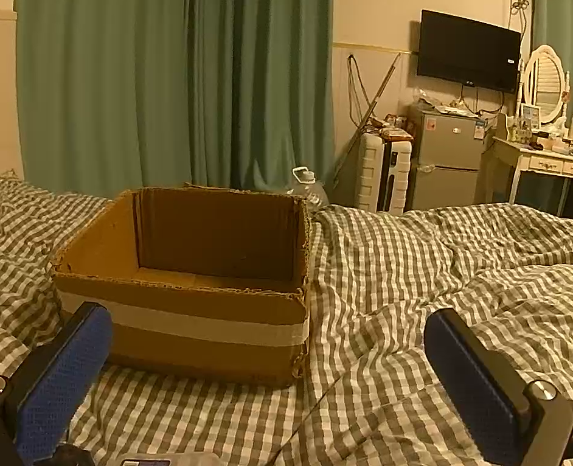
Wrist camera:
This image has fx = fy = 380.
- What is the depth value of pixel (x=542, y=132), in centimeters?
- 194.6 centimeters.
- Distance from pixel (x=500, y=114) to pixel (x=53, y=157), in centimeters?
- 248.3 centimeters.
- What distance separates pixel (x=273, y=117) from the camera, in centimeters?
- 226.2 centimeters.
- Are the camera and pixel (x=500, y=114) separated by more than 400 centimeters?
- No.
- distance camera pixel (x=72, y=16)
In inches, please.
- 39.8 inches.
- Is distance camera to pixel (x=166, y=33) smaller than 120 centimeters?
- No.
